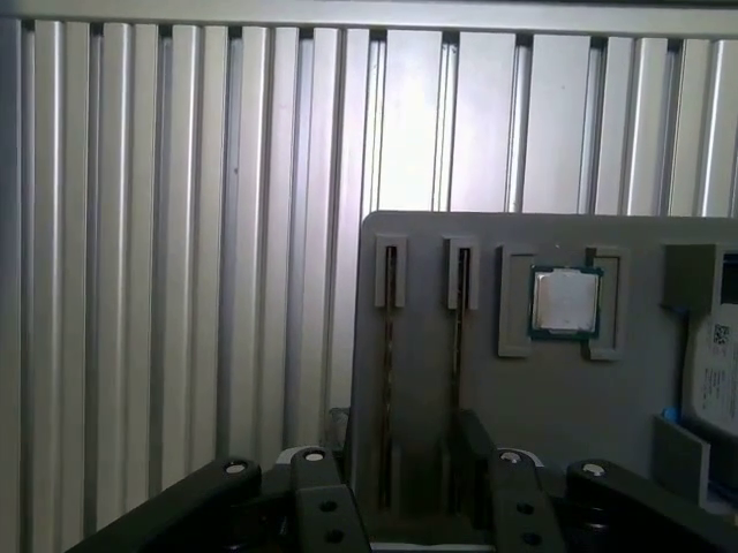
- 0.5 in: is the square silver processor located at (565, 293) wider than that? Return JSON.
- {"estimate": true}
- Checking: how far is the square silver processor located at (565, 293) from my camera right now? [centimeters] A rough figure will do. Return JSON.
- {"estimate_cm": 23}
